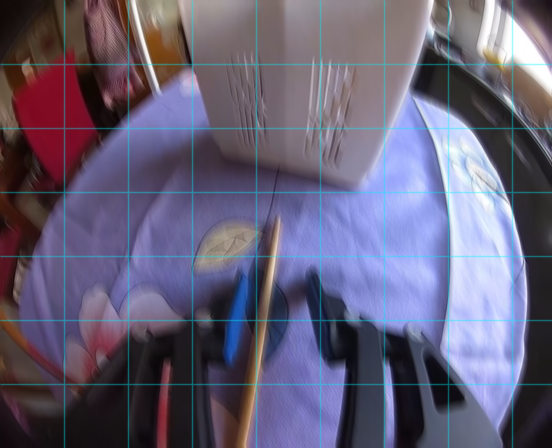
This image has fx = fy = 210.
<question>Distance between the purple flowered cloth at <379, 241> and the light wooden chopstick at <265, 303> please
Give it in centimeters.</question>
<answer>The distance is about 8.9 centimetres.</answer>
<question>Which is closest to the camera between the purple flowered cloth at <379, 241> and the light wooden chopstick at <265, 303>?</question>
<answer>Looks like the light wooden chopstick.</answer>
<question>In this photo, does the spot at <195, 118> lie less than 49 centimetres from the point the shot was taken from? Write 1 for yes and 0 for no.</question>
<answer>1</answer>
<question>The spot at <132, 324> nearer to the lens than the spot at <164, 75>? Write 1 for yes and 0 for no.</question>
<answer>1</answer>
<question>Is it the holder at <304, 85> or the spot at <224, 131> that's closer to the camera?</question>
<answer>the holder at <304, 85></answer>
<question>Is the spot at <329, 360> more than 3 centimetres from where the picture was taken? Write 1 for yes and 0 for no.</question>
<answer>1</answer>
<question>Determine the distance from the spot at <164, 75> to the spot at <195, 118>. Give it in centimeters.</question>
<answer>About 115.9 centimetres apart.</answer>
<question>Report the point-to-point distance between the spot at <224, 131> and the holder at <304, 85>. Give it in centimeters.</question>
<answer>Somewhere around 7.9 centimetres.</answer>
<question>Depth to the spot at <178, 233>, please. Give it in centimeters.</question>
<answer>Its depth is about 14.5 centimetres.</answer>
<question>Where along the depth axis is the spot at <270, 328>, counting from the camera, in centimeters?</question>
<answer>11.4 centimetres.</answer>
